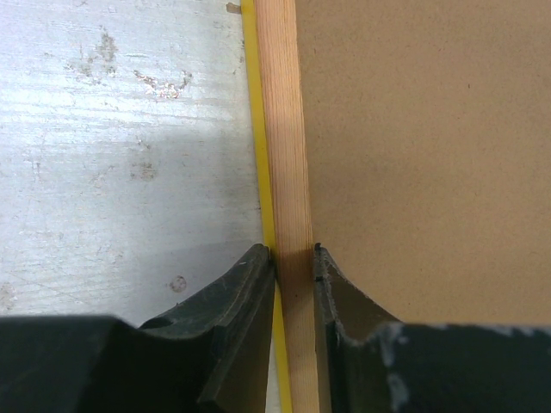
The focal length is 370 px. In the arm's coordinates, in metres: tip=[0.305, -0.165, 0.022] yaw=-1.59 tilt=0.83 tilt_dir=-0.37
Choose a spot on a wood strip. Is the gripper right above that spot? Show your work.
Wood strip: pixel (280, 77)
Spot straight below the gripper: (291, 253)
Offset right in the image ≈ -0.006 m
Offset up in the image ≈ 0.067 m
Image right, in the arm's axes = (cos(yaw), sin(yaw)) = (cos(-1.59), sin(-1.59)) = (-0.019, -1.000)
Image up, in the arm's axes = (-sin(yaw), cos(yaw)) = (1.000, -0.019)
Move = offset right · image right + offset up · image up = -0.006 · (-0.019, -1.000) + 0.067 · (1.000, -0.019) = (0.067, 0.005) m
Goal = tip + move = (0.305, -0.165) + (0.067, 0.005) = (0.372, -0.160) m
Distance to move = √(0.067² + 0.005²) = 0.067 m
Lined up (within 0.02 m)? 0.067 ≥ 0.02, so no
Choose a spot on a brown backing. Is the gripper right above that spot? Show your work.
Brown backing: pixel (487, 103)
Spot straight below the gripper: (291, 253)
Offset right in the image ≈ 0.097 m
Offset up in the image ≈ 0.065 m
Image right, in the arm's axes = (cos(yaw), sin(yaw)) = (cos(-1.59), sin(-1.59)) = (-0.019, -1.000)
Image up, in the arm's axes = (-sin(yaw), cos(yaw)) = (1.000, -0.019)
Move = offset right · image right + offset up · image up = 0.097 · (-0.019, -1.000) + 0.065 · (1.000, -0.019) = (0.063, -0.098) m
Goal = tip + move = (0.305, -0.165) + (0.063, -0.098) = (0.368, -0.263) m
Distance to move = √(0.063² + (-0.098)²) = 0.117 m
Lined up (within 0.02 m)? 0.117 ≥ 0.02, so no
